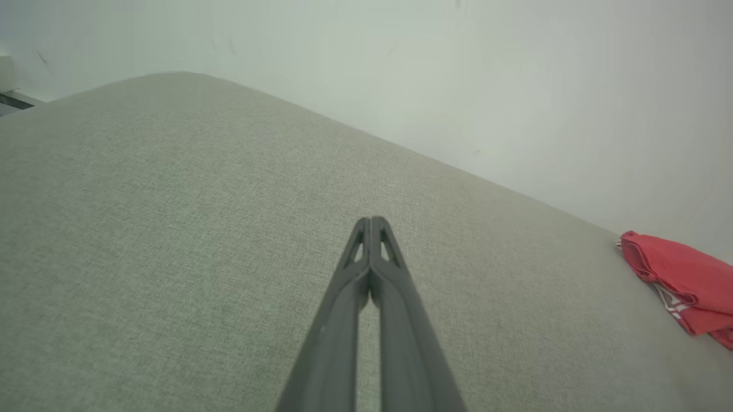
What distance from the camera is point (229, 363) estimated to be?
160 mm

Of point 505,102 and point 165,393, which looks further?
point 505,102

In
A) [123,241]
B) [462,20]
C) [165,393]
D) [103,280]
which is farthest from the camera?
[462,20]

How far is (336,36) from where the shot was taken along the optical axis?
0.538m

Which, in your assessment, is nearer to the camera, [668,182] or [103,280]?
[103,280]

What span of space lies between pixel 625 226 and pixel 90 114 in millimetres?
1067

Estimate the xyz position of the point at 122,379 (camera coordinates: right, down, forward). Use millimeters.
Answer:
(-129, 84, 138)

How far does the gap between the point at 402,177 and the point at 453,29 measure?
0.359 m

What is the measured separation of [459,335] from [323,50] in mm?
572

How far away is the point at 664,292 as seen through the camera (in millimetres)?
376

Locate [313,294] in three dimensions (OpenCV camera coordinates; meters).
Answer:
(-0.040, 0.055, 0.204)

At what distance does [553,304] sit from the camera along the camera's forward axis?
0.920 feet

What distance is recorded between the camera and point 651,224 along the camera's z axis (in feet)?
2.291

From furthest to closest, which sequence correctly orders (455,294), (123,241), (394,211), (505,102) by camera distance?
(505,102)
(394,211)
(455,294)
(123,241)

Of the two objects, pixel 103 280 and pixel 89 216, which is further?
pixel 89 216

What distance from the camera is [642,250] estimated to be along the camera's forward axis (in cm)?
42.0

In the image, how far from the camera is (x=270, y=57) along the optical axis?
0.567 m

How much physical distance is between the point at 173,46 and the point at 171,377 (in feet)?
2.280

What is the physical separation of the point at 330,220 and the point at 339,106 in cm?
43.5

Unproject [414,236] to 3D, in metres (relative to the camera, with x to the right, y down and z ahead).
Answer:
(0.047, 0.017, 0.280)

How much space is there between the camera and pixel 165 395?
0.140 m

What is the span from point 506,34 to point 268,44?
1.531 ft

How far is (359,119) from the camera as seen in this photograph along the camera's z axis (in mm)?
623
